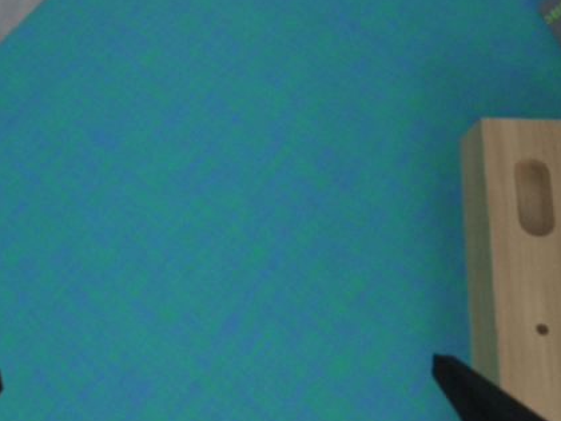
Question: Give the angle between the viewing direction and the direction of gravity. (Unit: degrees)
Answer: around 12 deg

